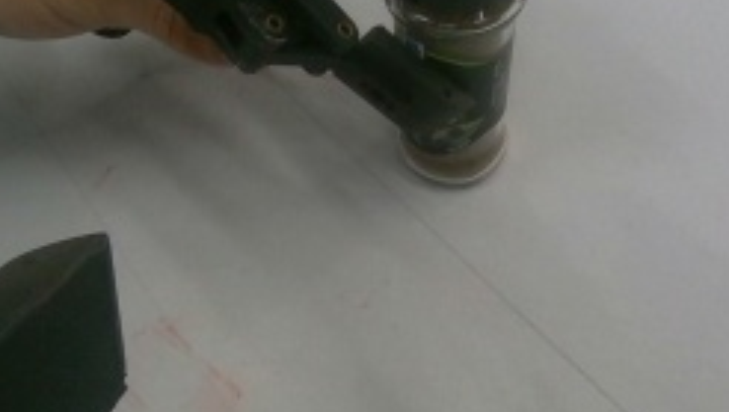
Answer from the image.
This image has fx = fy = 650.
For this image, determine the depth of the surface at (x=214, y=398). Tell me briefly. It's roughly 205 mm from the lens.
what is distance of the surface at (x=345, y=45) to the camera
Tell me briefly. The depth is 180 mm.
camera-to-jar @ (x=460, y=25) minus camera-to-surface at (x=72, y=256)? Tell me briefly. 97 mm more distance.
